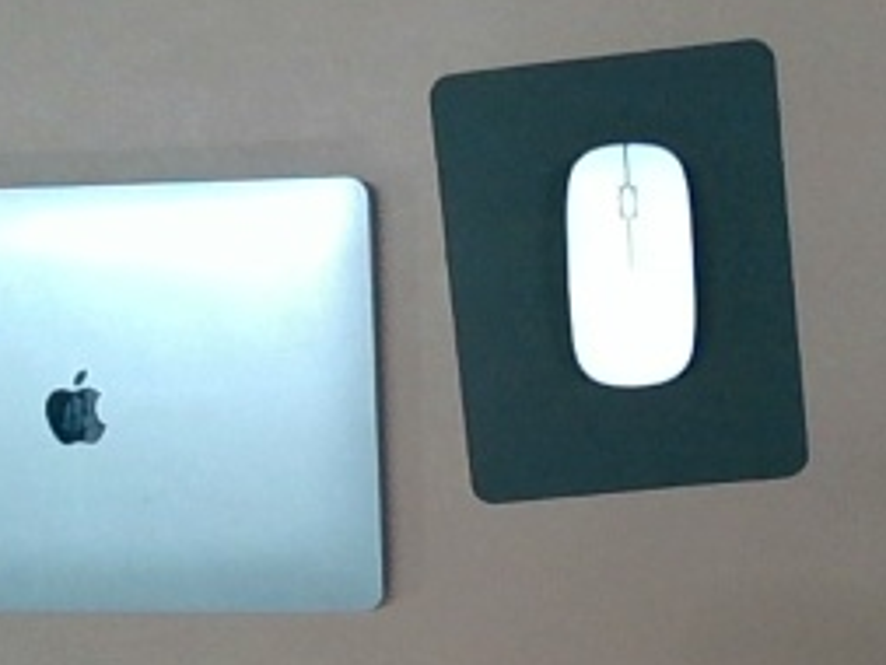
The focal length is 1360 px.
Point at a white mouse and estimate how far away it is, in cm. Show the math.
Position in the image: (628, 187)
Edge pixels: (625, 144), (636, 385)
Apparent span = √((636 - 625)² + (385 - 144)²) = 241 px
Actual span ≈ 11.3 cm
Distance from the camera = focal length · actual span / apparent span = 1360 · 11.3 / 241 = 63.8 cm
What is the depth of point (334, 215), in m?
0.65
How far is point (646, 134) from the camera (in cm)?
64.4
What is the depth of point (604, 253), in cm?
63.7
